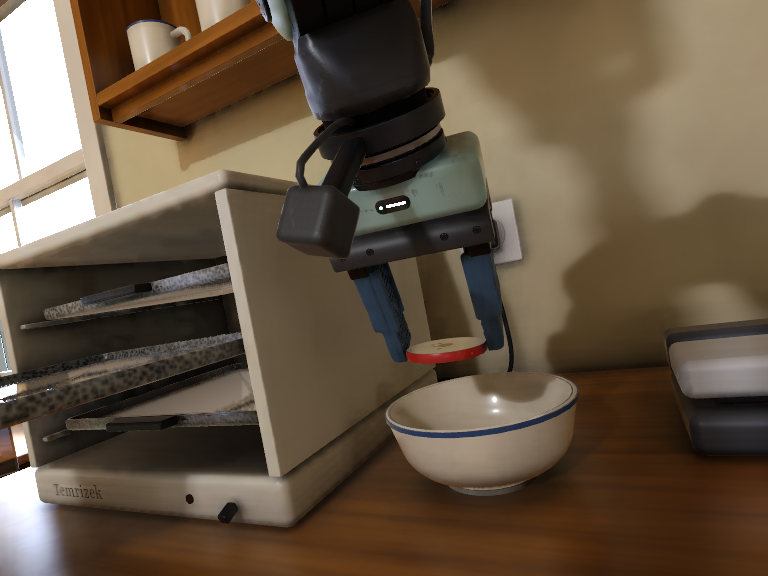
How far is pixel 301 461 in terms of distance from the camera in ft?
1.149

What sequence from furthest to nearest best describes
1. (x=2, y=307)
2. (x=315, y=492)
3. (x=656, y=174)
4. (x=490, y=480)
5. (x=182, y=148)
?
(x=182, y=148) → (x=656, y=174) → (x=2, y=307) → (x=315, y=492) → (x=490, y=480)

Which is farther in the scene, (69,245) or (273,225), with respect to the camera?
(69,245)

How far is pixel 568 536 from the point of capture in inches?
10.47

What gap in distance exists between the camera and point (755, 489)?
0.277 m

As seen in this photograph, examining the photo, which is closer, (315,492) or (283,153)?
(315,492)

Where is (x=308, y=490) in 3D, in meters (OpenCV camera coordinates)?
(-0.058, 0.154, 0.352)

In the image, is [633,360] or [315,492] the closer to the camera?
[315,492]

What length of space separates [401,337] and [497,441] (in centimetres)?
9.0

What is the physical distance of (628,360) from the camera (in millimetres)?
582

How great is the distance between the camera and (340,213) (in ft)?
0.590

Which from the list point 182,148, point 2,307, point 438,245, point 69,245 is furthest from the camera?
point 182,148

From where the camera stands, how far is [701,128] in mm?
525

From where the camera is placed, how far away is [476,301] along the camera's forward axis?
0.284m

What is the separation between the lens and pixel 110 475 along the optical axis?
1.386 feet

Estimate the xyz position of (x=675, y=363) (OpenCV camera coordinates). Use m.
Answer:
(0.226, 0.059, 0.358)

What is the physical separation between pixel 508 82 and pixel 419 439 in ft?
1.645

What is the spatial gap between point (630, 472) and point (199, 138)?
0.860 m

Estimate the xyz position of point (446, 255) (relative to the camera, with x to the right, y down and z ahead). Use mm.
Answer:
(91, -48, 675)

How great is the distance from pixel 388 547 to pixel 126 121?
2.573 feet

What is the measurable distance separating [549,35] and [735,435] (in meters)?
0.502

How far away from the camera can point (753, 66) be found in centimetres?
49.9

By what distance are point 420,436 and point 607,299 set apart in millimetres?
388
